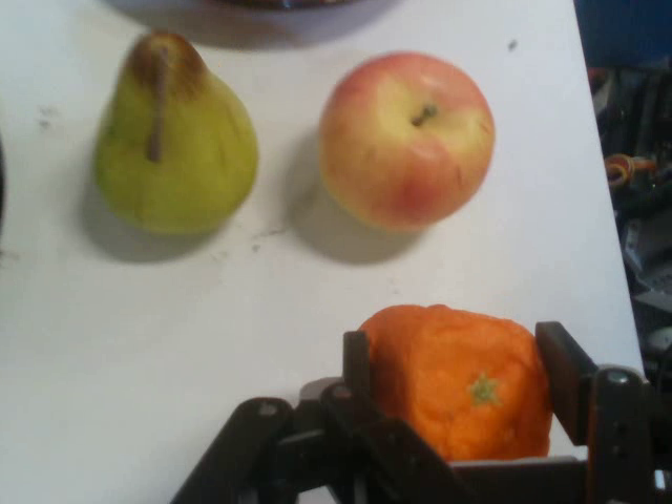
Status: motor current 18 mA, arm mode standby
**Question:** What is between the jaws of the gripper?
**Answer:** An orange citrus fruit

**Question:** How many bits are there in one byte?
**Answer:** There are eight bits in one byte.

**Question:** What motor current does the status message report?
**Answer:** The motor current is 18 mA.

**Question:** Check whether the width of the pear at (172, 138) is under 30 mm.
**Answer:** No

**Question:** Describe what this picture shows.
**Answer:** A dark gripper is around an orange citrus fruit on a white surface, with a green pear and a red and yellow apple nearby.

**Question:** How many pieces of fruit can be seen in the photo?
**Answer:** Three

